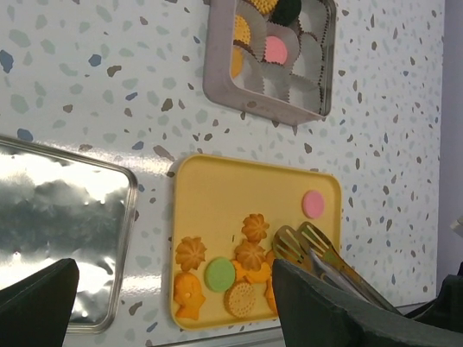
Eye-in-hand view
Would taping a card over the left half of the image leave the pink disc at pixel <313, 202> mostly uncovered? yes
Which half of the frame is the worse place to drop a tool that must not touch the pink disc at pixel <313, 202>, left or right? right
